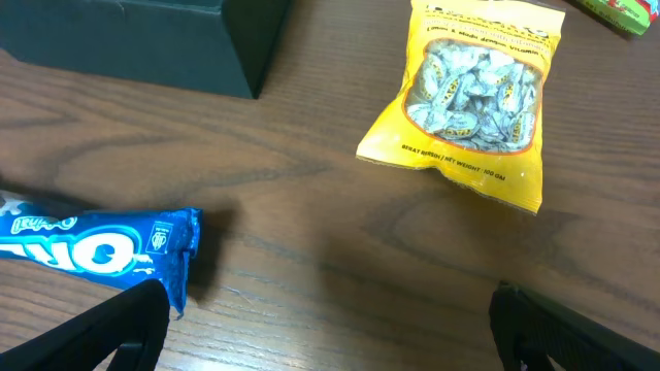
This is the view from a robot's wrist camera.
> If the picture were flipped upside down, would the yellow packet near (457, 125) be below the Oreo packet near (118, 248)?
Yes
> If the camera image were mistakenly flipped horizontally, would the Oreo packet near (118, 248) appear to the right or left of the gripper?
Right
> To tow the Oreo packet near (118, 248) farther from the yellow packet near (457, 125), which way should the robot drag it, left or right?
Left
